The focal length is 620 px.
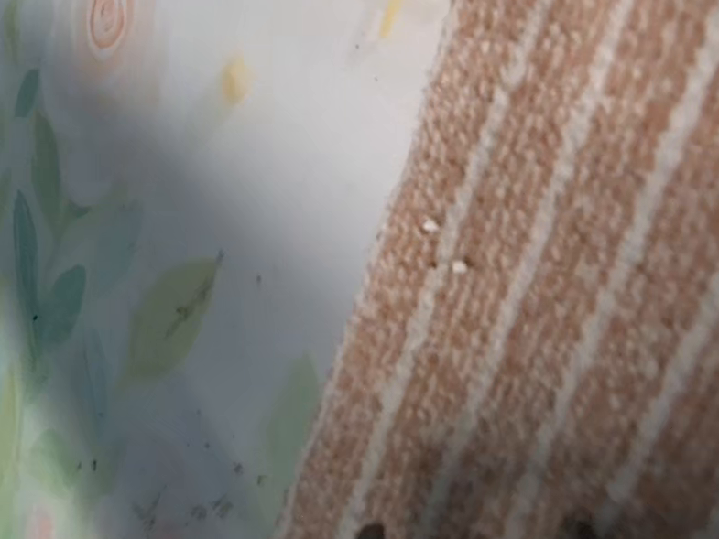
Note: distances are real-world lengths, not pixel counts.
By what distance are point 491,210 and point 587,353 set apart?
25mm

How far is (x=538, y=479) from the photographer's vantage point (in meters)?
0.097

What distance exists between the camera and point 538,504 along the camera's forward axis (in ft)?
0.319

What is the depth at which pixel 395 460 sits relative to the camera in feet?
0.387

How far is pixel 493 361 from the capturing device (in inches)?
3.97

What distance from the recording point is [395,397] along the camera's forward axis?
4.60 inches

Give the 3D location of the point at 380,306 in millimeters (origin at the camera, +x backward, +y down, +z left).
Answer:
(-118, 6, -5)

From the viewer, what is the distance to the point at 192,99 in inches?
6.93

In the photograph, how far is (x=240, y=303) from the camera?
0.163 metres

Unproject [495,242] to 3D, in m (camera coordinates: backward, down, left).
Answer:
(-0.098, -0.004, -0.023)

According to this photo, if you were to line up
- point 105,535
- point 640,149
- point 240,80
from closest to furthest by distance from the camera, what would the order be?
point 640,149 < point 240,80 < point 105,535

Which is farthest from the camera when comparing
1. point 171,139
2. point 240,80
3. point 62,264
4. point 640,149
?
point 62,264

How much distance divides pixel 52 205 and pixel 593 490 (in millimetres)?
224

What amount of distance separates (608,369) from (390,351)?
42 mm

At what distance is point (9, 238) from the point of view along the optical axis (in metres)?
0.284

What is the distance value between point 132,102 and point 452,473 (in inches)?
5.94

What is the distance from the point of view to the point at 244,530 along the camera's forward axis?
0.542 feet

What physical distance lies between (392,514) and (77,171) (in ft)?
0.563

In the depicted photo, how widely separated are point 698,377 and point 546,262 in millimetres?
26

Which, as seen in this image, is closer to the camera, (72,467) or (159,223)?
(159,223)

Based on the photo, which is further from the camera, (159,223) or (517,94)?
(159,223)

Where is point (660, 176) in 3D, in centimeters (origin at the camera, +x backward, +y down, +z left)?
(-7.8, -1.2, -4.1)
